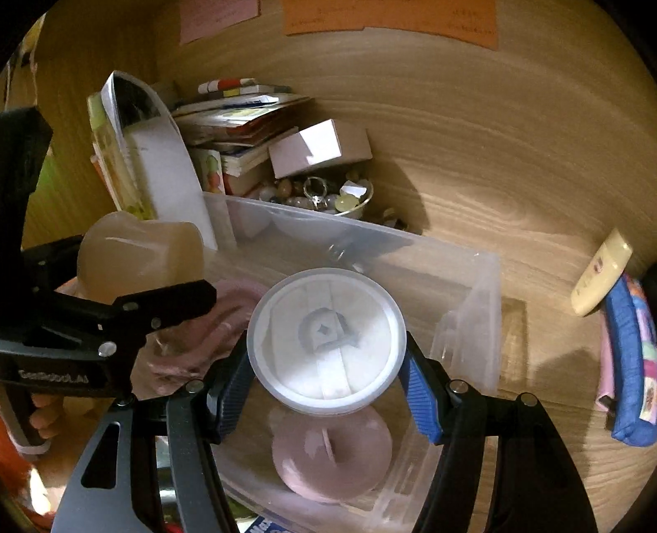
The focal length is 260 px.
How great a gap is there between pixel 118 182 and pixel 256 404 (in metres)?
0.295

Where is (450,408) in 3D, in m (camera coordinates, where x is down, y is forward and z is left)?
(0.046, 0.068, -0.040)

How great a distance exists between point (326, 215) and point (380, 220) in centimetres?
10.9

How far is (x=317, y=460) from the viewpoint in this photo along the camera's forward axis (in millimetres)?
89

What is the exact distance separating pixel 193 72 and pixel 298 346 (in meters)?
0.389

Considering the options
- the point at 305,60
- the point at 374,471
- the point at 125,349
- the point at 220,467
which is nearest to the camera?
the point at 125,349

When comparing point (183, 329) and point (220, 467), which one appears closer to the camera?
point (220, 467)

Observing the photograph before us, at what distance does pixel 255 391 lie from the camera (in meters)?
0.156

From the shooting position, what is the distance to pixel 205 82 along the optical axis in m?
0.233

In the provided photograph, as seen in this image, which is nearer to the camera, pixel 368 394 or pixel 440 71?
pixel 368 394

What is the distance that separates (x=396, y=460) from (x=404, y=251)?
0.441 ft

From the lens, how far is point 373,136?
0.233 metres

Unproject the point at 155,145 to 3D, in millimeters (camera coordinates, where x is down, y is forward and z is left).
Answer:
(-127, 198, 177)

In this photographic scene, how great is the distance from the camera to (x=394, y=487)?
0.347 feet

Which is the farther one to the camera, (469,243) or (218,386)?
(469,243)

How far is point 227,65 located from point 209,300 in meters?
0.300

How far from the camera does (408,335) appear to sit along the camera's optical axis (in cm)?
10.5

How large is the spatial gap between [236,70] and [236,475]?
0.396m

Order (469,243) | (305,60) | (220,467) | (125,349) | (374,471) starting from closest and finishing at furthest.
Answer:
1. (125,349)
2. (374,471)
3. (220,467)
4. (305,60)
5. (469,243)

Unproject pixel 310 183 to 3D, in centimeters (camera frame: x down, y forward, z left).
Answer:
(-7.3, 21.8, 1.6)

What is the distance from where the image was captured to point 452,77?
15.8 centimetres

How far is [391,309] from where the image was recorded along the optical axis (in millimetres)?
106

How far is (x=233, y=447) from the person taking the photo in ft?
0.417
